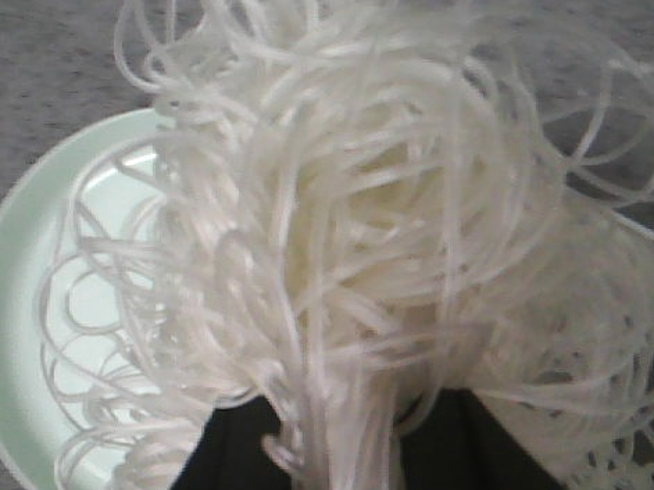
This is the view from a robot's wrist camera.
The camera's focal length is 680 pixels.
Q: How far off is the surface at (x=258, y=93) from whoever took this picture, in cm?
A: Roughly 12.1 cm
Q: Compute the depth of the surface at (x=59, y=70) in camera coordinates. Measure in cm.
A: Roughly 33.5 cm
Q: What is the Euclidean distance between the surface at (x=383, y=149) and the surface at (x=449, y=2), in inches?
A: Roughly 8.5 in
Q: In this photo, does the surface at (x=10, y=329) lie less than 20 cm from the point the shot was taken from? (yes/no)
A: No
